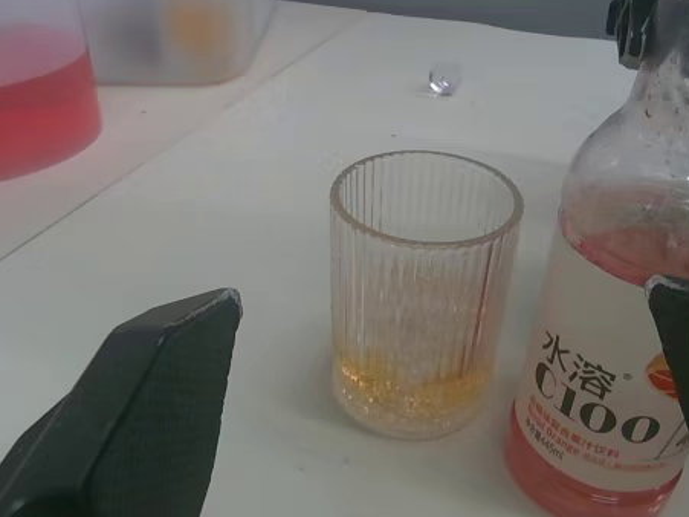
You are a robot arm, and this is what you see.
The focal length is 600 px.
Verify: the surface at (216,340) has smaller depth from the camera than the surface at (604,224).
yes
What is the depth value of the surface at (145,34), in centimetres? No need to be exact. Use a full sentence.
The estimated depth of the surface at (145,34) from the camera is 52 cm.
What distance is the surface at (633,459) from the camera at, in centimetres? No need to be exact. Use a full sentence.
Along the camera's viewing axis, the surface at (633,459) is 19 cm out.
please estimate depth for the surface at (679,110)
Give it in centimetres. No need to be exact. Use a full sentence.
The photo places the surface at (679,110) at a depth of 14 cm.
